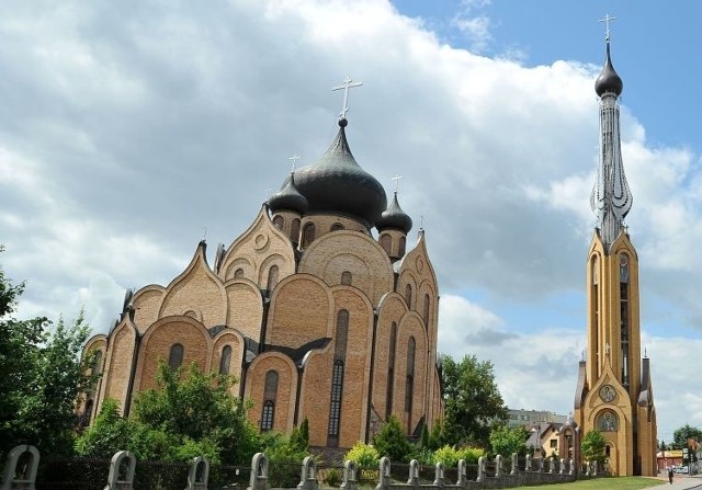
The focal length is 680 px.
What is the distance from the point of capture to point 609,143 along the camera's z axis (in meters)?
59.1

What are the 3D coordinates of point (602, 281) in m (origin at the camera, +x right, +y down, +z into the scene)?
(19.76, 2.84, 53.69)

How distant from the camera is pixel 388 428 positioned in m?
28.5

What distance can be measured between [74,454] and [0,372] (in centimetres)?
386

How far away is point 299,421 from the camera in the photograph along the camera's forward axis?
102 ft

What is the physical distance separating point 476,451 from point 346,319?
8972 millimetres

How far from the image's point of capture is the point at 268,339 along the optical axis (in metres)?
33.2

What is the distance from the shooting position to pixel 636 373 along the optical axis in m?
51.6

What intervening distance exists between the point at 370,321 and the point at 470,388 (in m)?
18.7

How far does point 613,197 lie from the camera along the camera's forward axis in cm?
5788

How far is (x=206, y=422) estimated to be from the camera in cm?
2036

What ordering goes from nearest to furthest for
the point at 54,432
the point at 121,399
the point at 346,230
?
1. the point at 54,432
2. the point at 121,399
3. the point at 346,230

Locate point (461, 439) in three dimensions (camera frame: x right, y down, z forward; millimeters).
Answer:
(7023, 12368, 43562)

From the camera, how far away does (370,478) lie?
73.5 ft

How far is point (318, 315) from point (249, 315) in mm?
3420

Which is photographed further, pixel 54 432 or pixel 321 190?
pixel 321 190

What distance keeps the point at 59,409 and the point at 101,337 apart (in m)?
19.4

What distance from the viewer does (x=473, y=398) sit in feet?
162

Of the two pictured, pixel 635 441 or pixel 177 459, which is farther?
pixel 635 441

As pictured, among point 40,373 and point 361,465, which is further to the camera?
point 361,465

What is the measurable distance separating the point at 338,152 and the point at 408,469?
23.5 metres

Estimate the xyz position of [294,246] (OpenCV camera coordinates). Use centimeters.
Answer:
(-312, 6, 3775)

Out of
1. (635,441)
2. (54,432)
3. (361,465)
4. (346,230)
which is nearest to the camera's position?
(54,432)
